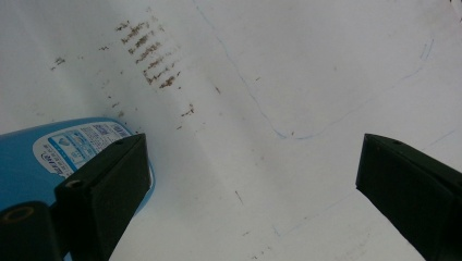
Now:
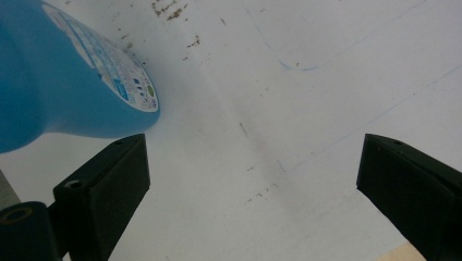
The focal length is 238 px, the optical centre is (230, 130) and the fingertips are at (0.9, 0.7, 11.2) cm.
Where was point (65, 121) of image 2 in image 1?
out of view
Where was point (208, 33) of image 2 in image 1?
[203, 101]
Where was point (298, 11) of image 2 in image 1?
[293, 80]
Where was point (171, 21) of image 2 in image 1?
[164, 89]
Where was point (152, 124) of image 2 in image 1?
[147, 199]
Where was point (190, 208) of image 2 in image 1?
out of view
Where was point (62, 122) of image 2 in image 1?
out of view
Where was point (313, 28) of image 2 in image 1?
[308, 98]
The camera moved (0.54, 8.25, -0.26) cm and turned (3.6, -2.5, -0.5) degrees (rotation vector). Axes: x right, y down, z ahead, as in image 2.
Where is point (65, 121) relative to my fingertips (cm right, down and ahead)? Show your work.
Same point in image 1: out of view, so can't triangulate
Depth ≈ 12.1 cm
Right of the camera = (x − centre x) × depth / focal length = (65 − 230) × 12.1 / 238 = -8.4 cm
Down from the camera = (y − centre y) × depth / focal length = (121 − 130) × 12.1 / 238 = -0.5 cm
Offset = (right, down, depth) − fingertips = (-8.4, -0.5, 12.1) − (0.9, 0.7, 11.2) = (-9.3, -1.2, 0.9) cm
Between the fingers? no
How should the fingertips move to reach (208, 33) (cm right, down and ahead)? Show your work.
Same point in image 1: (203, 101)
Lens distortion: small
Corrected for the turn = (203, 101) rotated by (-3.6, 2.5, 0.5) degrees = (214, 116)
Parallax in y = 116 − 33 = 83 px
Pixels from centre = 116 − 130 = -14 px
Depth = (focal length × move down − pixels from centre × move ahead) / parallax = (238 × 8.25 − (-14) × (-0.26)) / 83 = (1963.5 − 3.64) / 83 = 1959.86 / 83 = 23.6 cm
Right of the camera = (x − centre x) × depth / focal length = (208 − 230) × 23.6 / 238 = -2.2 cm
Down from the camera = (y − centre y) × depth / focal length = (33 − 130) × 23.6 / 238 = -9.6 cm
Offset = (right, down, depth) − fingertips = (-2.2, -9.6, 23.6) − (0.9, 0.7, 11.2) = (-3.1, -10.3, 12.4) cm
Between the fingers? no
